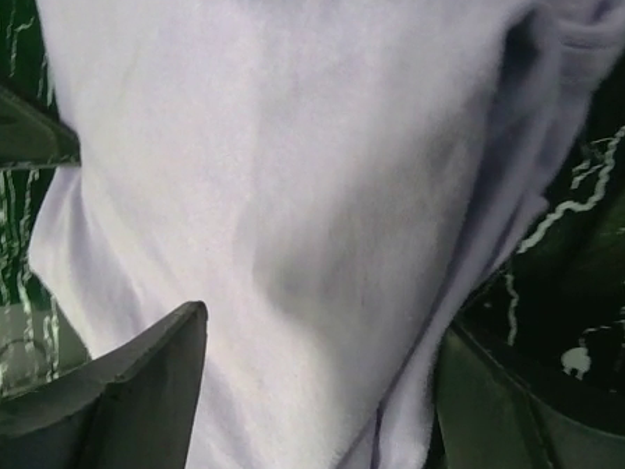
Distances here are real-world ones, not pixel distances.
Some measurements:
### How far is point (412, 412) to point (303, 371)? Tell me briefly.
About 3.2 centimetres.

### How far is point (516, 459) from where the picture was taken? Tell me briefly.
8.0 centimetres or so.

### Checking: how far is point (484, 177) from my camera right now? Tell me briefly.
About 11.9 centimetres.

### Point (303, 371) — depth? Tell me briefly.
Depth: 15.3 centimetres.

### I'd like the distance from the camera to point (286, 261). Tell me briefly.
I'd estimate 14.9 centimetres.

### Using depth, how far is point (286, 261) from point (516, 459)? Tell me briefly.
It's about 8.3 centimetres.

